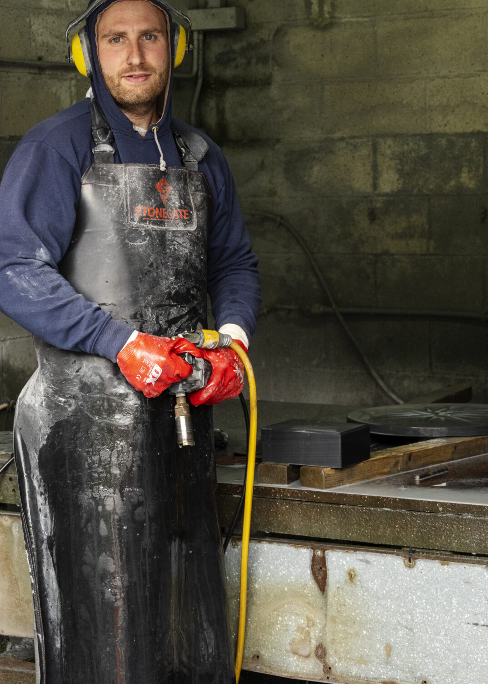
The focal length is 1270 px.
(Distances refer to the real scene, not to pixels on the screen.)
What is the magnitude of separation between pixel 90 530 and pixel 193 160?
71cm

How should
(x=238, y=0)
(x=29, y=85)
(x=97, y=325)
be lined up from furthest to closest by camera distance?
(x=238, y=0)
(x=29, y=85)
(x=97, y=325)

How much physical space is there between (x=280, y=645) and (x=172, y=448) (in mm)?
468

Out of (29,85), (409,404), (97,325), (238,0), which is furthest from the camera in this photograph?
(238,0)

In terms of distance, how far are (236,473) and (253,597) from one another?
26 cm

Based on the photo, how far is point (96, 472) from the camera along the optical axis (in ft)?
7.32

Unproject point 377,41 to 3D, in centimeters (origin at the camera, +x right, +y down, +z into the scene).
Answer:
(49, -110, 466)

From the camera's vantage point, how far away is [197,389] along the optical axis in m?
2.23

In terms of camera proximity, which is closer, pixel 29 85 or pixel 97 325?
pixel 97 325

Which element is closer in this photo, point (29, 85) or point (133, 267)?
point (133, 267)

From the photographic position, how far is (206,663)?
236 centimetres

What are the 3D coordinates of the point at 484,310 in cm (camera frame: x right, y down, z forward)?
(86, -11, 457)

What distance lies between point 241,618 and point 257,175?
2.78 meters

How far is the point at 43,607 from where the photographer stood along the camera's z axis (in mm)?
2305

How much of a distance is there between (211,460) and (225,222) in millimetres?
475

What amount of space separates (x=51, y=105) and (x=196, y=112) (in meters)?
0.86

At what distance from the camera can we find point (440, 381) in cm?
465

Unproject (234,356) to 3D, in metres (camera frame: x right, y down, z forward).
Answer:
(-0.02, 0.03, 2.30)

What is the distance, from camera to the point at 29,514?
2311 mm

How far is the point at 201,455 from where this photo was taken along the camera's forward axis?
2357 mm

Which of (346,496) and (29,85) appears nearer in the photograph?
(346,496)

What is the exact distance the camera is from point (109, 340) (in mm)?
2144

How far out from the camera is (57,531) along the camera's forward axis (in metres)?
2.26
